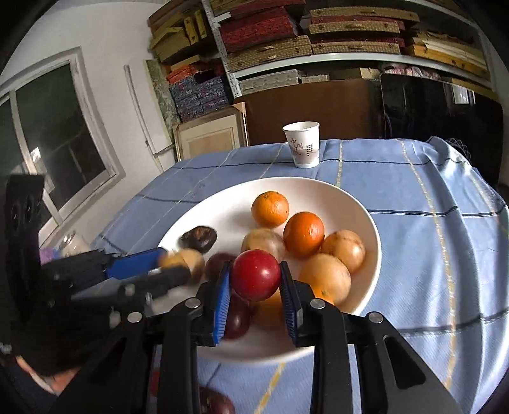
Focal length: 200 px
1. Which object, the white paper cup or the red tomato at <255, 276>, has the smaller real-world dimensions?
red tomato
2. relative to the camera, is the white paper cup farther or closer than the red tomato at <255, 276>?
farther
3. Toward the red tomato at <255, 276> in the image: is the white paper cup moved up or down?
down
